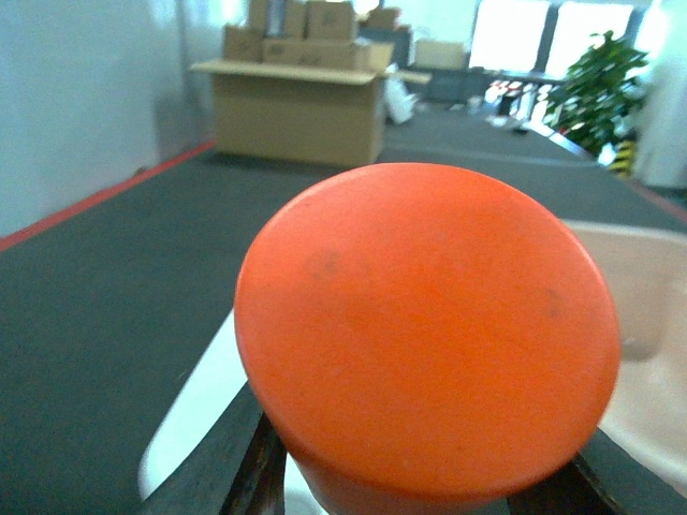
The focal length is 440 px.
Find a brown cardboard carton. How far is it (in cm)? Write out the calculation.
Position in the image: (330, 18)
Opposite edges: (307, 21), (355, 21)
Size in the image = 355 - 307 = 48 px
Actual size: about 12.9 cm
Depth = focal length * actual size / size in the image = 440 * 12.9 / 48 = 118.2 cm
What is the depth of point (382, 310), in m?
0.061
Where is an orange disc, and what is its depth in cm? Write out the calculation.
Position in the image: (427, 338)
Opposite edges: (347, 173), (507, 493)
Size in the image = sqrt((507 - 347)^2 + (493 - 173)^2) = 358 px
Actual size: about 5.3 cm
Depth = focal length * actual size / size in the image = 440 * 5.3 / 358 = 6.5 cm
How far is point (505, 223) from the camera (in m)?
0.063
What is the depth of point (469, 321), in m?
0.062
